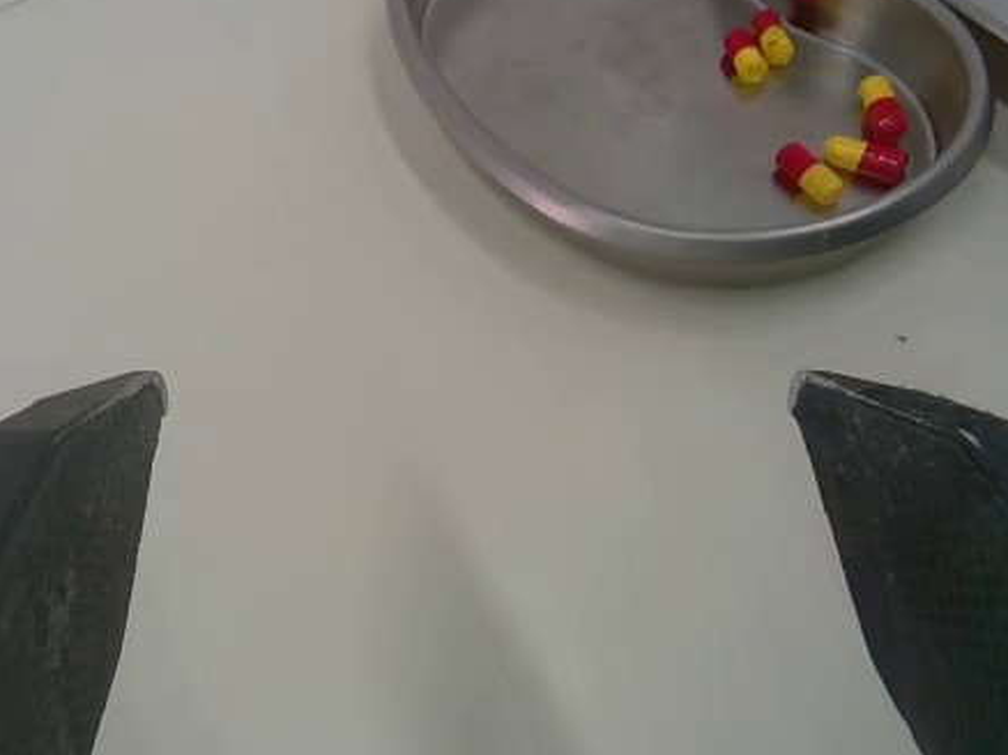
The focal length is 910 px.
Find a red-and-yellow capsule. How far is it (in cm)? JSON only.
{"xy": [868, 159], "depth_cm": 21.2}
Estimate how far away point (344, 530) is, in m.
0.192
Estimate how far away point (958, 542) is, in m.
0.074
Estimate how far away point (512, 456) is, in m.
0.194
